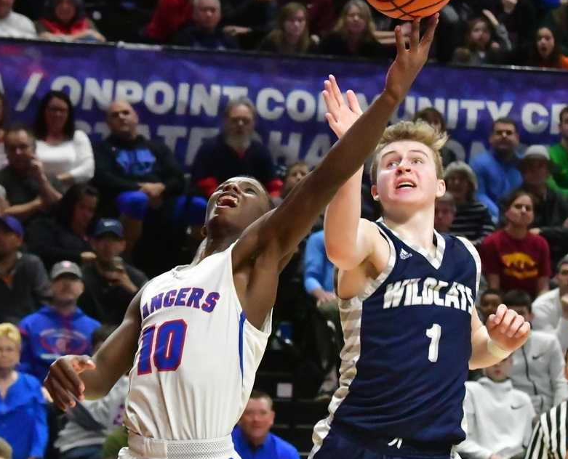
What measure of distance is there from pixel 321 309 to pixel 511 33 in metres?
5.31

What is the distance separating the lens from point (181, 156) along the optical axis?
1030 cm

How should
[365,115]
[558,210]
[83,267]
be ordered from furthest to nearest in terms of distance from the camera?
[558,210] > [83,267] > [365,115]

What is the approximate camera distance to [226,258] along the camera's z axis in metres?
4.53

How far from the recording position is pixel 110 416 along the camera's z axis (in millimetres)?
8076

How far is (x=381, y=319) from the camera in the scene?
15.7ft

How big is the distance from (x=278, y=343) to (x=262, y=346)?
4.55 meters

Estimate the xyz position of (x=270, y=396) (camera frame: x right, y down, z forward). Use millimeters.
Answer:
(-96, 1227, 9013)

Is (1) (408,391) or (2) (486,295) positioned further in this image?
(2) (486,295)

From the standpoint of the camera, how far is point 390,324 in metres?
4.76

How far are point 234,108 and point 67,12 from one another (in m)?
2.08

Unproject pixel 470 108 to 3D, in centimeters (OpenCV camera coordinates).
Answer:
(162, -105, 1067)

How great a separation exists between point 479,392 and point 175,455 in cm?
447

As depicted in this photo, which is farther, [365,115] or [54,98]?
[54,98]

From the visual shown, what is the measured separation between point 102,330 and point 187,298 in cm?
385

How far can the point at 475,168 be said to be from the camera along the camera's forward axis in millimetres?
10634

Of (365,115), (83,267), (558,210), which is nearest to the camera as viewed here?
(365,115)

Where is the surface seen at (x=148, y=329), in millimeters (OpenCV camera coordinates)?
(-495, 364, 4480)

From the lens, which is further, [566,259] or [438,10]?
[566,259]

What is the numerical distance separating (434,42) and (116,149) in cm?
411

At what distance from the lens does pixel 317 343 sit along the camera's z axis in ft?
29.4

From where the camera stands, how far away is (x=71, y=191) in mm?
9290

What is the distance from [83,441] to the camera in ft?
26.4
